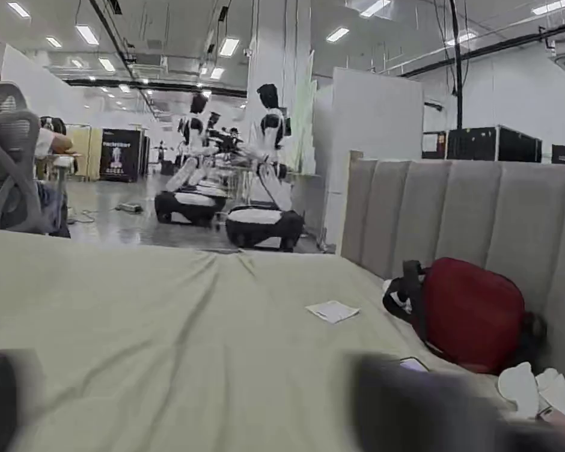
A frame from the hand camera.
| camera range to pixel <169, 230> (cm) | 342 |
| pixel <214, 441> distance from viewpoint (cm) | 33 |
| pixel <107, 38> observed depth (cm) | 618 |
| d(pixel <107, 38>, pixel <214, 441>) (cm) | 826 |
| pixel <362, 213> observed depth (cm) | 112 |
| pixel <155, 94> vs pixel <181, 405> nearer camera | pixel <181, 405> |
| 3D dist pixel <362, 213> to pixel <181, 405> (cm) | 87 |
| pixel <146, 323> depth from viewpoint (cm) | 56 |
